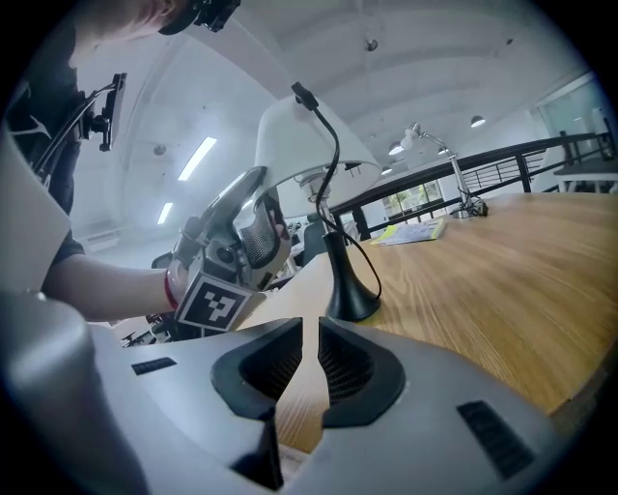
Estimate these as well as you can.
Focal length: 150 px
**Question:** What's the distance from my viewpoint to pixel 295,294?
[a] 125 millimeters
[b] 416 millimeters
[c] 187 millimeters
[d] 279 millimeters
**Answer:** b

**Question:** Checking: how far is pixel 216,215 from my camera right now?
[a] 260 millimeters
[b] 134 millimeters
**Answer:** b

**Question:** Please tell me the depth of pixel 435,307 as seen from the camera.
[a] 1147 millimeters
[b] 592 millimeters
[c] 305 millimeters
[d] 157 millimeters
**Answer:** d

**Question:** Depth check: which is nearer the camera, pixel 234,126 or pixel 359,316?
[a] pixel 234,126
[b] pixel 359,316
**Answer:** b

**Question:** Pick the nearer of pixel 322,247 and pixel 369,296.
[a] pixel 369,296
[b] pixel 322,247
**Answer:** a

